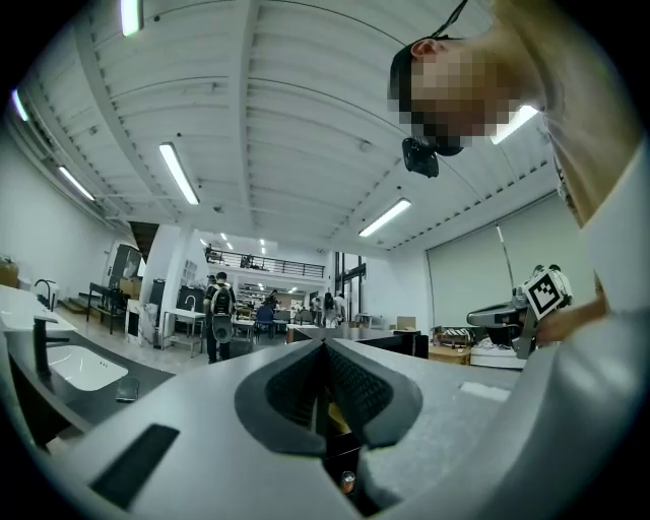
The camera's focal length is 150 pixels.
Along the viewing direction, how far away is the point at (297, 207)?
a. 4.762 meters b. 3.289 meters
b.

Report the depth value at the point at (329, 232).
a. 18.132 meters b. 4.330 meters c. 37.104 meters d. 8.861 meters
b.

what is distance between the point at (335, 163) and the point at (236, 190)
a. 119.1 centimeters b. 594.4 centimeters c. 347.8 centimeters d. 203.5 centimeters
d.

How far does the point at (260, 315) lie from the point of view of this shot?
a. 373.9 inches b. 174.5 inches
b.

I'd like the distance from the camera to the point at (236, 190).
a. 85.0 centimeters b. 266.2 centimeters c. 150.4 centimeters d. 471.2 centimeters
b.

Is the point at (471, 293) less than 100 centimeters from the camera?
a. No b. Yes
a.

